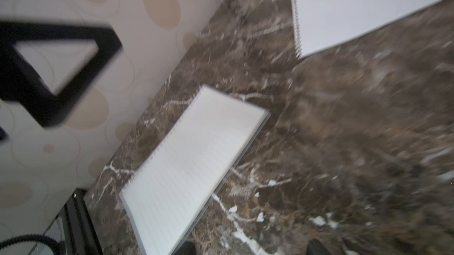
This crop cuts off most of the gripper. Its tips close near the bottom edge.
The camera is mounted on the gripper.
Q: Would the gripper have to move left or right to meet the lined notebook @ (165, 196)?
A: left
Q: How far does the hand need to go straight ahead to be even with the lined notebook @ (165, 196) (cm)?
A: 16.5 cm
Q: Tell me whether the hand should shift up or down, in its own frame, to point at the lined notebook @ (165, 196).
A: down
